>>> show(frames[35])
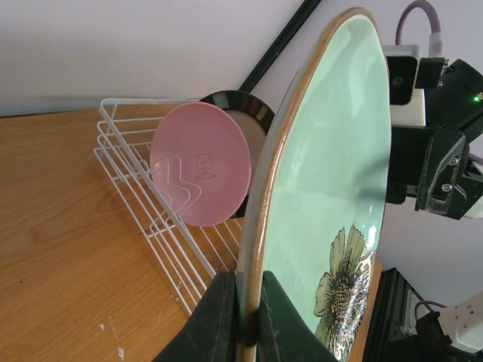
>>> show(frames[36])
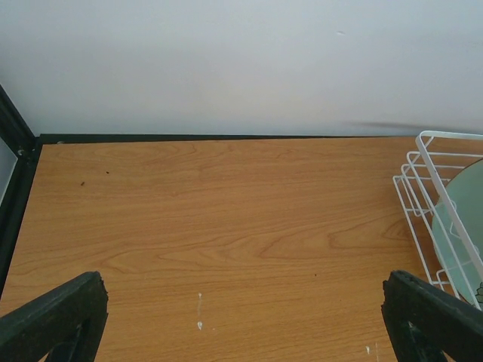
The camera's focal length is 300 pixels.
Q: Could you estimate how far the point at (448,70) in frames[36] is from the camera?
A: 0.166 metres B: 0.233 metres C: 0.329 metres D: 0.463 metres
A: D
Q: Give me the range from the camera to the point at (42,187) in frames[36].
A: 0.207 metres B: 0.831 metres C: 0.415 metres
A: C
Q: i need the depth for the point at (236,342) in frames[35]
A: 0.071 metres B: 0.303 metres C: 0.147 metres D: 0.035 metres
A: A
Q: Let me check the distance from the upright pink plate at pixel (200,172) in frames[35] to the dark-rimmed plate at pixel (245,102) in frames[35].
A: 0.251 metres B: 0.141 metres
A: B
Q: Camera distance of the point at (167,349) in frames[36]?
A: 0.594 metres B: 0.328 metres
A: B
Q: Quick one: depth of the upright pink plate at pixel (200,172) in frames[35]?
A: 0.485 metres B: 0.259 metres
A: A
